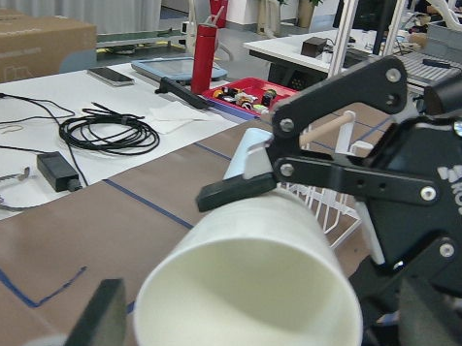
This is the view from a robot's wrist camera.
Is the white IKEA cup at column 252, row 284 less than 5.9 cm away from the gripper tips or not? (Y/N) Answer: Y
